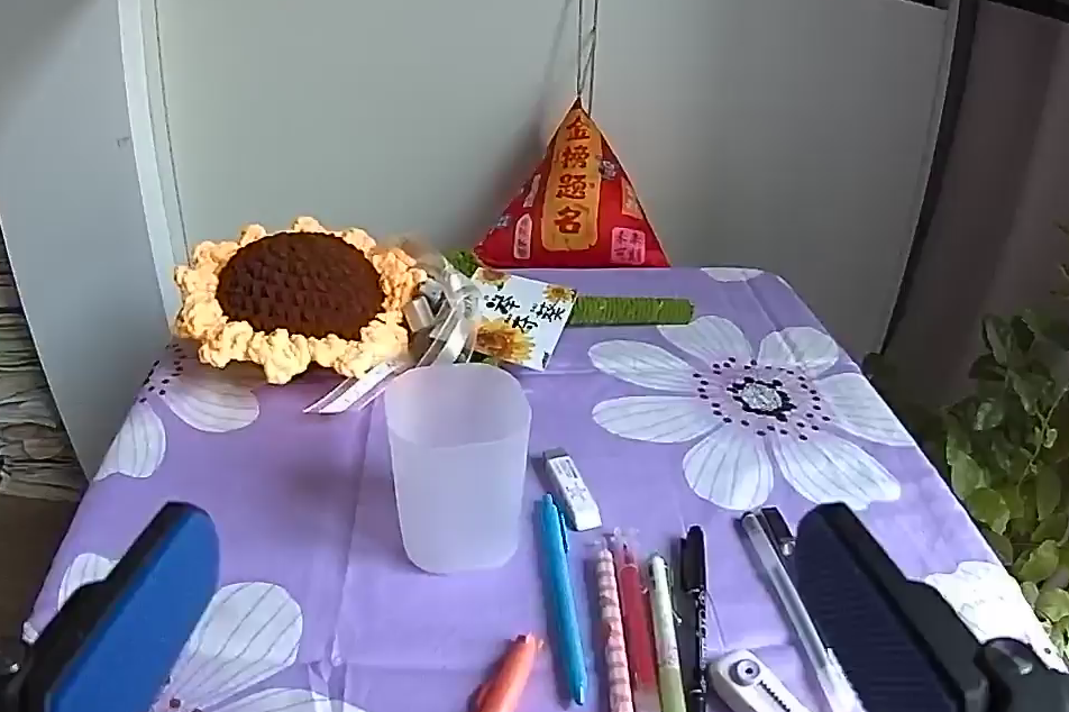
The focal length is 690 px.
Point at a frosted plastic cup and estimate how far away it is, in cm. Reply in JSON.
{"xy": [457, 422], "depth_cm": 36.6}
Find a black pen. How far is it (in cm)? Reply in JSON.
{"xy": [694, 539], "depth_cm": 37.1}
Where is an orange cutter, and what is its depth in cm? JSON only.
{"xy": [495, 701], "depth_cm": 28.0}
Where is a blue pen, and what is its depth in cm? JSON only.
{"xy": [557, 580], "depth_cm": 34.8}
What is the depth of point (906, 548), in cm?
36.7
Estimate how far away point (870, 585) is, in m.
0.08
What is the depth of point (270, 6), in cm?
70.4
